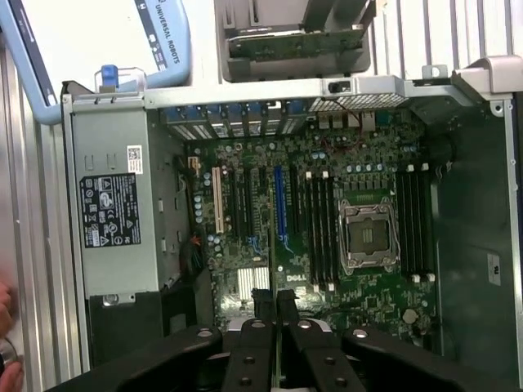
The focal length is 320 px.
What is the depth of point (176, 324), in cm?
30.5
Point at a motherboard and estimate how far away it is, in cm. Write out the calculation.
Position in the image: (313, 211)
Endpoints: (202, 236), (427, 220)
Apparent span = √((427 − 202)² + (236 − 220)²) = 226 px
Real span ≈ 30.7 cm
Distance from the camera = focal length × real span / apparent span = 320 × 30.7 / 226 = 43.5 cm
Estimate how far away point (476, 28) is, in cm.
46.6
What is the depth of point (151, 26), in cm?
42.4
